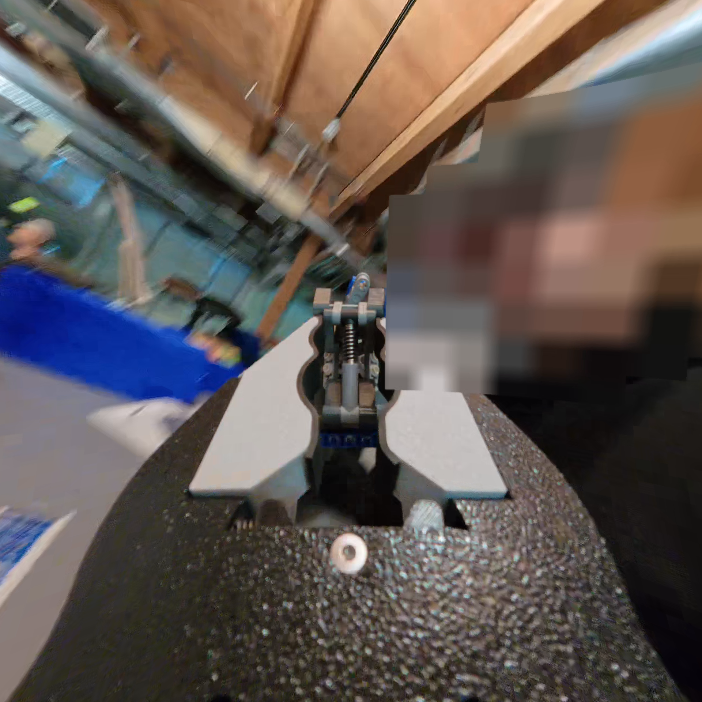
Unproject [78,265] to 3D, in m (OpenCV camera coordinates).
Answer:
(-4.491, -1.407, 4.852)

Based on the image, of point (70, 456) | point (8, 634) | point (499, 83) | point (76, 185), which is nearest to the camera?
point (8, 634)

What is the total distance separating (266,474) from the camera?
0.07 meters

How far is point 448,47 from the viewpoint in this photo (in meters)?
2.12

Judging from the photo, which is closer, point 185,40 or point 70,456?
point 70,456

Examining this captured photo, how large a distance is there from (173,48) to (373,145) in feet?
7.99

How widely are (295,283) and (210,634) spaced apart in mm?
4384

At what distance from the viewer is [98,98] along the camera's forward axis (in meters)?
4.08

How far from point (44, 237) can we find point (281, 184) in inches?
99.13

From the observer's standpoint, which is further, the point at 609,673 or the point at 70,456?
the point at 70,456

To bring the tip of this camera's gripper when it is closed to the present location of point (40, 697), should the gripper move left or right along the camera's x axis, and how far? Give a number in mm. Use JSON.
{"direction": "left", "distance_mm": 41}

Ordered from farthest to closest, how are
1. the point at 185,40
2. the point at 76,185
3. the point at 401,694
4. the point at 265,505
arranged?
the point at 76,185 > the point at 185,40 > the point at 265,505 > the point at 401,694

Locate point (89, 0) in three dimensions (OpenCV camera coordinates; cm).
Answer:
(-271.5, -364.6, 306.1)

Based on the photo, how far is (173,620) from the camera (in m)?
0.04

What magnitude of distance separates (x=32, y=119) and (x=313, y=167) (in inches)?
169.24

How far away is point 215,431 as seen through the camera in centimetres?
7.7

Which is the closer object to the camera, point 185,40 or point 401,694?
point 401,694

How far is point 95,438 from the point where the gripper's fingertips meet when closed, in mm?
301

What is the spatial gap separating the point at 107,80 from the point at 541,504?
4.57m

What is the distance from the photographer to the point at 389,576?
47 millimetres

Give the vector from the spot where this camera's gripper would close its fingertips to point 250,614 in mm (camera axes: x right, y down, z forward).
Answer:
(-15, 53, -109)

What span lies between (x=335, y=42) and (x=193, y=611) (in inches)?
140.16

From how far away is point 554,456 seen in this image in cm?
31.3

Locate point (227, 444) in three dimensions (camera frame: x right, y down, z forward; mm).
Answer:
(-31, 23, 73)

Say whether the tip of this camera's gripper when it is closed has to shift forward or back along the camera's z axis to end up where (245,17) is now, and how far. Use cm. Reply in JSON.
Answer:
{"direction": "forward", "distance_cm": 241.6}

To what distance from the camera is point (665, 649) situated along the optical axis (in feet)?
0.62

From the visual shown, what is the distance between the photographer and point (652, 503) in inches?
9.12
